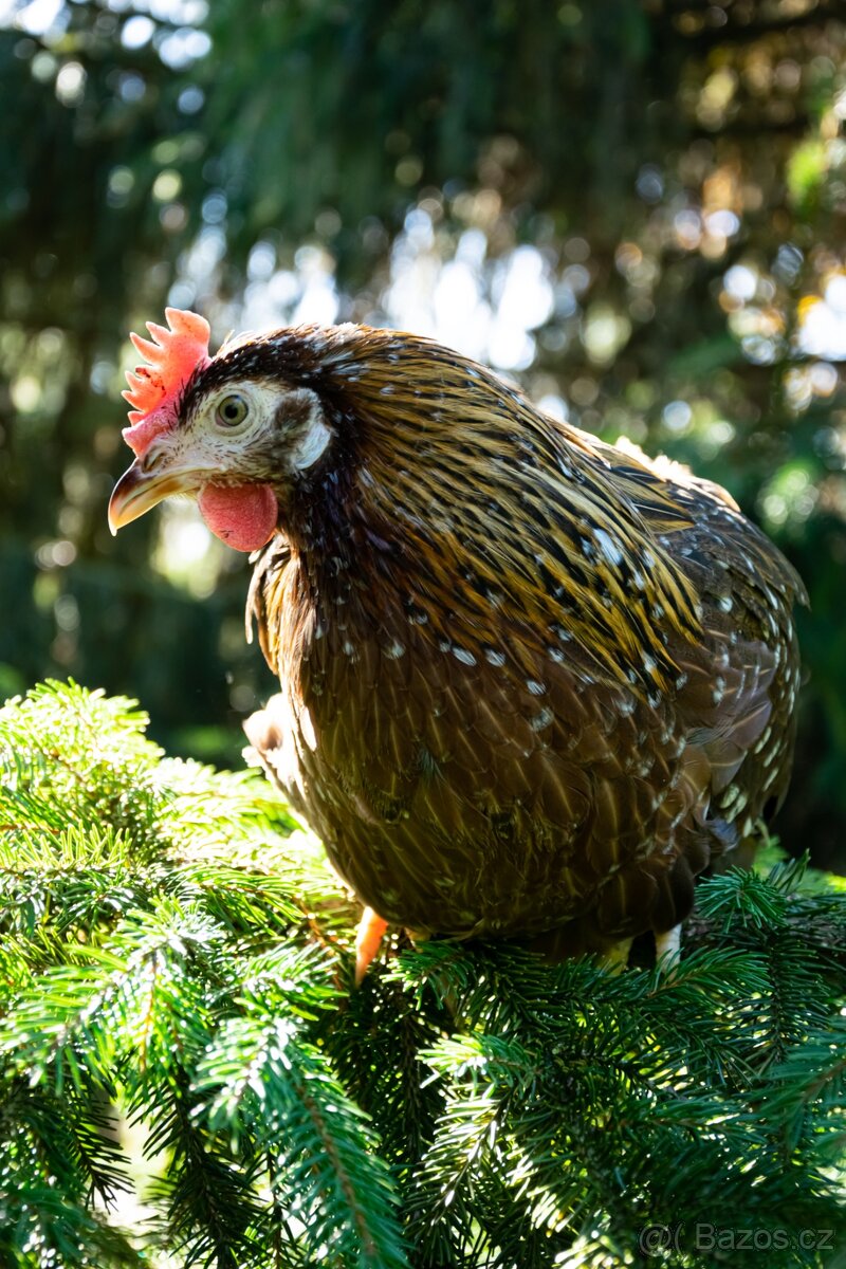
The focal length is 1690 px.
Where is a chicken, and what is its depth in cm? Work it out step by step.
Position in the image: (479, 629)
Edges: (150, 325), (713, 858)
Size in pixels = √((713 - 150)² + (858 - 325)²) = 775 px
Real size ≈ 26.0 cm
Depth = focal length × real size / size in pixels = 1690 × 26.0 / 775 = 56.7 cm
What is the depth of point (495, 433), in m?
0.575
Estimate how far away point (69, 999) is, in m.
0.464
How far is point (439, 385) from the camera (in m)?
0.576
